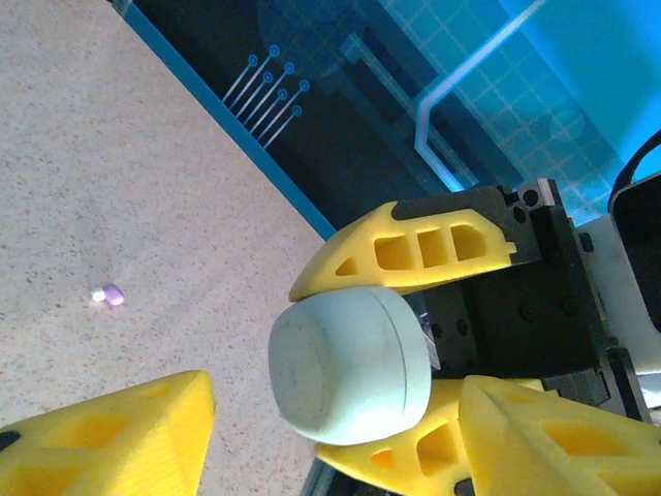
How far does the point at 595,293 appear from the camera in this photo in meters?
0.133

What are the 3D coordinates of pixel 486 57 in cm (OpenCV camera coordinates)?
(21.7, -26.3, 55.1)

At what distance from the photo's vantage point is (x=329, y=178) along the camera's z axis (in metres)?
0.709

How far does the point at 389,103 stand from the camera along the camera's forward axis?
0.621m

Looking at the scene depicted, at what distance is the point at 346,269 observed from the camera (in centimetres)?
11.4

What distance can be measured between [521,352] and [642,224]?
0.198 feet

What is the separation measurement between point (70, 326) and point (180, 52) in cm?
55.5

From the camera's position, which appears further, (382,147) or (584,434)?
(382,147)

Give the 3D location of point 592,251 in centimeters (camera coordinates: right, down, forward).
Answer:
(8.9, 0.1, 13.6)

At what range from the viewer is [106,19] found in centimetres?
61.0

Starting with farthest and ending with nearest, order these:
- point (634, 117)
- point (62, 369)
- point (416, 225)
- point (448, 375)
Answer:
1. point (634, 117)
2. point (62, 369)
3. point (448, 375)
4. point (416, 225)

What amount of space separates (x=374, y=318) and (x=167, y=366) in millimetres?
344

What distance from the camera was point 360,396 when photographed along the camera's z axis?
0.088 m

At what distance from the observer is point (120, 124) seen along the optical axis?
20.09 inches

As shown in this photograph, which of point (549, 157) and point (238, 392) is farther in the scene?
point (549, 157)

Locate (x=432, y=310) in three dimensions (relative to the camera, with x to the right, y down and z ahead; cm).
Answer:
(4.4, 2.8, 17.5)

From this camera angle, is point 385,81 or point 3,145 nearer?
point 3,145

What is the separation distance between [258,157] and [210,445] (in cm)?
47.8

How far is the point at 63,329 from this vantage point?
0.338 meters

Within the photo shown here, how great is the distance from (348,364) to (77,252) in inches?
15.15

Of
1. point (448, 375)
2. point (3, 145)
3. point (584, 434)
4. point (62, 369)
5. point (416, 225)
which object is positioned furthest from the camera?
point (3, 145)

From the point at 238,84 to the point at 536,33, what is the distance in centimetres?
46.5

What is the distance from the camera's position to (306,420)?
93 mm
